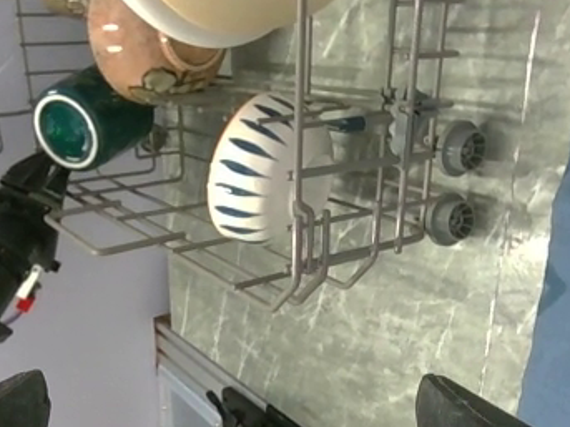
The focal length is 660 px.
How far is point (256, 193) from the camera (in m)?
0.440
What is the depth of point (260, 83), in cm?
61.7
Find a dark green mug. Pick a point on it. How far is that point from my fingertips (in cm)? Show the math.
Where the fingertips would meet: at (228, 391), depth ≈ 14.9 cm
Dark green mug: at (85, 123), depth ≈ 59.8 cm
Ahead = object depth - fingertip depth = 59.8 - 14.9 = 44.9 cm
Right of the fingertips ≈ -14.7 cm
Down from the fingertips ≈ -19.0 cm
Total distance = √(ahead² + right² + down²) = √(44.9² + (-14.7)² + (-19.0)²) = 50.9 cm
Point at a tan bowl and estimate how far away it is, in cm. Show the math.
Pixel: (148, 65)
Edge pixels: (88, 24), (198, 88)
Size in pixels = √((198 - 88)² + (88 - 24)²) = 127 px
Physical size ≈ 10.5 cm
Depth = focal length · physical size / size in pixels = 660 · 10.5 / 127 = 54.6 cm
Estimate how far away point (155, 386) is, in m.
0.984
